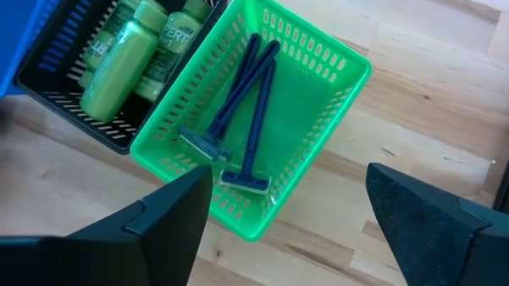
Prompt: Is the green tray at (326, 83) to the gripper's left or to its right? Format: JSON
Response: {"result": "right"}

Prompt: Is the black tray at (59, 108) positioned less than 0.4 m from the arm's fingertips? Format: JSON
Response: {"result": true}

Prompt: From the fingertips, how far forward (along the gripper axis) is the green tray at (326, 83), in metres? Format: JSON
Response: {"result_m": 0.156}

